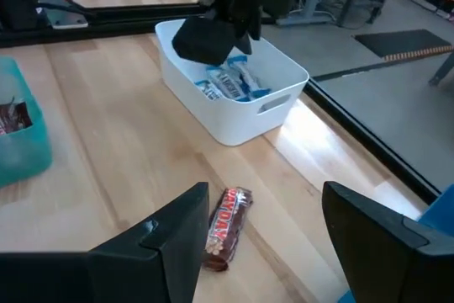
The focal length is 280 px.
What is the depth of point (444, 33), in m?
3.58
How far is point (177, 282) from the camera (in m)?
0.07
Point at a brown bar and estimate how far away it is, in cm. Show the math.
Pixel: (225, 226)
Endpoints: (211, 268), (239, 186)
Size in pixels = sqrt((239 - 211)**2 + (268 - 186)**2) = 87 px
Physical size ~ 8.5 cm
Distance from the camera = focal length * physical size / size in pixels = 280 * 8.5 / 87 = 27.4 cm
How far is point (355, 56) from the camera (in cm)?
258.0
